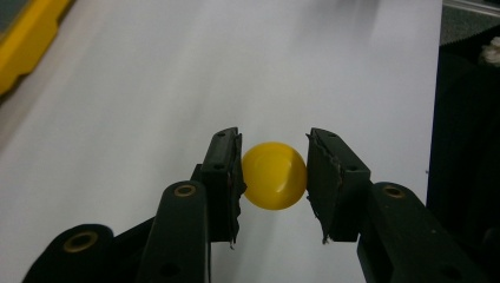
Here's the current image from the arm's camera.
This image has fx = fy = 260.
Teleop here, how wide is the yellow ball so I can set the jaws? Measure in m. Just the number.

0.022

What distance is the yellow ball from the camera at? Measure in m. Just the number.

0.088

